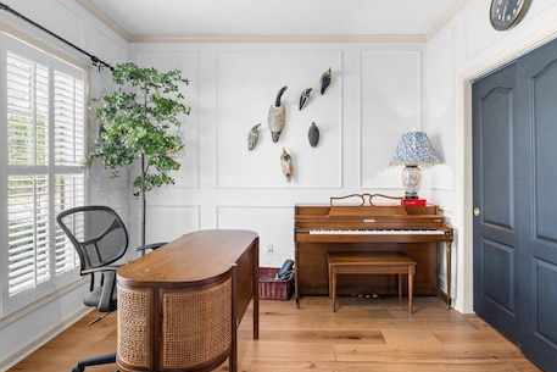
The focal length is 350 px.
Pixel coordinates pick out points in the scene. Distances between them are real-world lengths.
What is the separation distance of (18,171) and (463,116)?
3334 mm

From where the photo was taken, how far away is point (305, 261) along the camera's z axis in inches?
133

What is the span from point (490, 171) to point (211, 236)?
2.16 metres

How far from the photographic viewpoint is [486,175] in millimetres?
2688

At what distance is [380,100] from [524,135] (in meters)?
1.61

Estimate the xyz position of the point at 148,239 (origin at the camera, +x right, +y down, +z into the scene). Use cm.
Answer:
(-141, 57, 387)

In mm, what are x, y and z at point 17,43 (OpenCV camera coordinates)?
(-1672, -921, 2266)

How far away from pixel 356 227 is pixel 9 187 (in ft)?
8.43

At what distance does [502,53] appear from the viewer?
2308 mm

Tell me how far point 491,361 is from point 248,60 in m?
3.33

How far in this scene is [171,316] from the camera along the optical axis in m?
1.53

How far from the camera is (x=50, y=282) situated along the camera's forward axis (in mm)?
2616

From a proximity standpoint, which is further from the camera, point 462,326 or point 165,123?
point 165,123

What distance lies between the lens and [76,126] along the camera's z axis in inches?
114

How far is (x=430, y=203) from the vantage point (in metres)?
3.50

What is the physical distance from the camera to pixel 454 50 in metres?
3.02

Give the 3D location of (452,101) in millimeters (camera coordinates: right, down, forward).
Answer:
(1565, -758, 3049)

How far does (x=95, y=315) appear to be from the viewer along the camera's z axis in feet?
10.1

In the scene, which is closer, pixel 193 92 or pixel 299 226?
pixel 299 226

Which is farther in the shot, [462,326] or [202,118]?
[202,118]

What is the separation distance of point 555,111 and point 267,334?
2371mm
